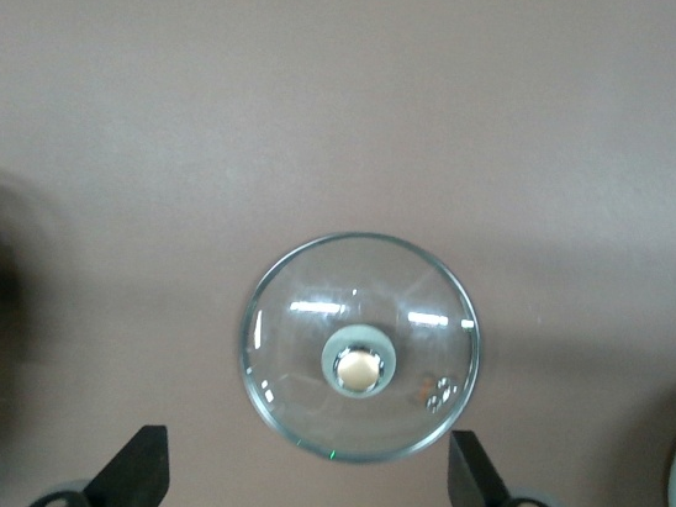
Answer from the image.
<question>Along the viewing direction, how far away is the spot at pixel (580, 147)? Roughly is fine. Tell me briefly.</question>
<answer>Around 45 cm.</answer>
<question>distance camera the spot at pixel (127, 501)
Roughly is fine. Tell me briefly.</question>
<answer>12 cm, roughly.</answer>
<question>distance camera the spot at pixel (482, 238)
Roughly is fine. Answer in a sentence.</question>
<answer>The depth is 47 cm.</answer>
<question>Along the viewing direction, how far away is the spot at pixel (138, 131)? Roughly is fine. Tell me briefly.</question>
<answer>Somewhere near 47 cm.</answer>
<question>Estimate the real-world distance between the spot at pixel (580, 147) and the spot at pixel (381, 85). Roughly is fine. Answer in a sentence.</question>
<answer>The distance is about 20 cm.</answer>
